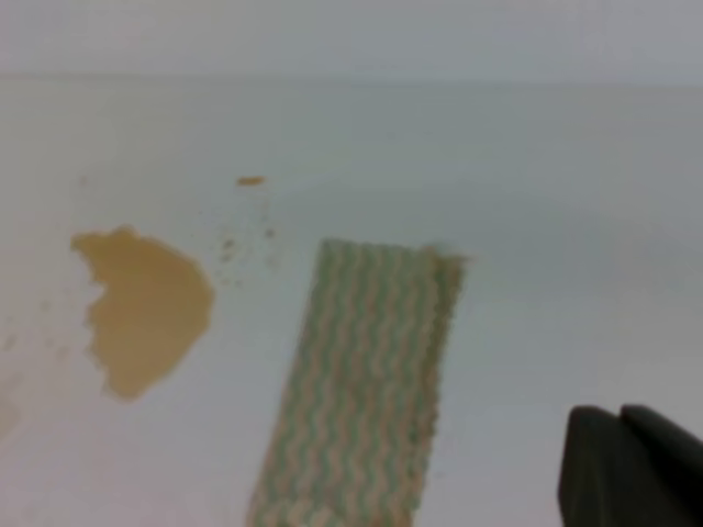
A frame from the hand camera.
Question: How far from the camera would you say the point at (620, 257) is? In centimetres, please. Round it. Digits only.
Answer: 41

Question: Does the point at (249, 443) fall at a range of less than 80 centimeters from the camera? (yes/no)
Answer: yes

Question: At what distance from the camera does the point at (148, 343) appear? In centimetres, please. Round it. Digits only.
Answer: 43

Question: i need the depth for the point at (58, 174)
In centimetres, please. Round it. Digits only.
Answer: 51

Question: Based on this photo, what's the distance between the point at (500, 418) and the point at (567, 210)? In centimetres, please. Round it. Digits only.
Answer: 14

